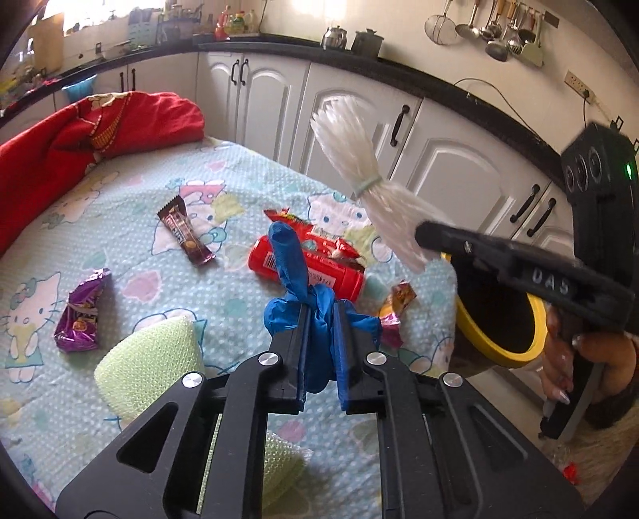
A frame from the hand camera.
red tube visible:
yes
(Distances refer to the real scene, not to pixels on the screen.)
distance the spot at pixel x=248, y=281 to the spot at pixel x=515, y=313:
20.2 inches
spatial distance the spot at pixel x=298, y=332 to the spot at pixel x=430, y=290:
7.4 inches
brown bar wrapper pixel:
x=185, y=231
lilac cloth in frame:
no
